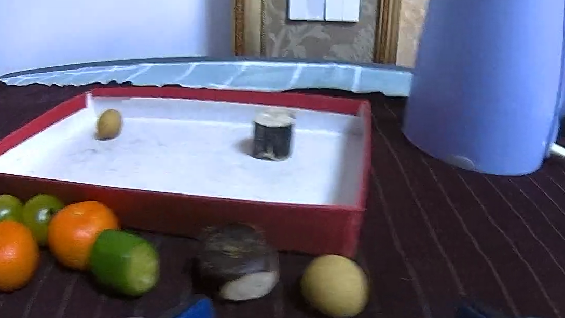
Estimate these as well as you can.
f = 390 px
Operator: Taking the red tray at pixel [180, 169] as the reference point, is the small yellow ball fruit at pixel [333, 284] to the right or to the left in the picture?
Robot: Right.
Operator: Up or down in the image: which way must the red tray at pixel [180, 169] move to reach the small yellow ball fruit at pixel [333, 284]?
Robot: Down.
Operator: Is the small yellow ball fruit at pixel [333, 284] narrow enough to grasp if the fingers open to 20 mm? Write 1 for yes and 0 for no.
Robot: 0
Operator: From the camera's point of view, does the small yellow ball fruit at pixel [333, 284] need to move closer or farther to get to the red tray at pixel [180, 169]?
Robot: Farther.
